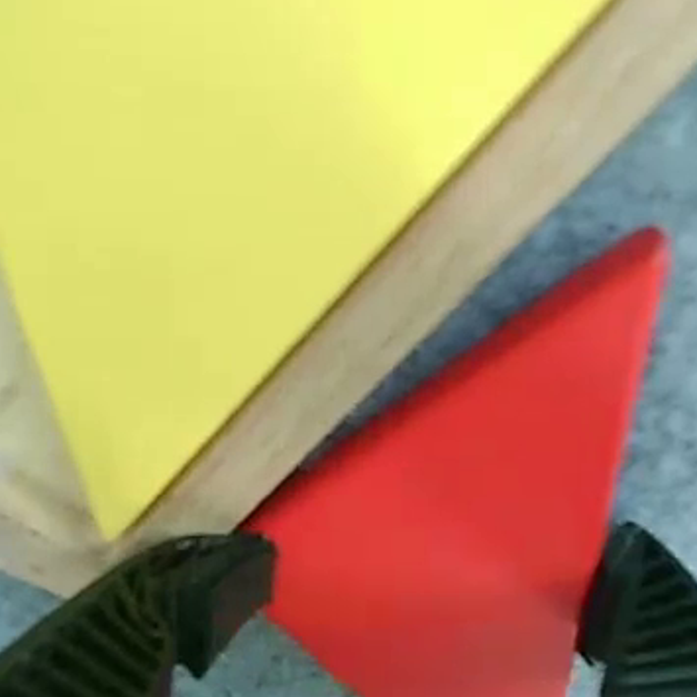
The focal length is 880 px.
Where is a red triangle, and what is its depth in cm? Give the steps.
Pixel: (438, 544)
Edges: (319, 469), (604, 537)
Apparent size = √((604 - 319)² + (537 - 469)²) = 293 px
Actual size ≈ 3.7 cm
Distance from the camera = focal length · actual size / apparent size = 880 · 3.7 / 293 = 11.1 cm
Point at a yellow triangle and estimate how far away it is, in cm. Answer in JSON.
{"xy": [160, 203], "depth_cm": 9.9}
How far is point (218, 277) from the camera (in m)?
0.102
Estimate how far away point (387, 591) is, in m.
0.122
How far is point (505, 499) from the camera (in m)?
0.112
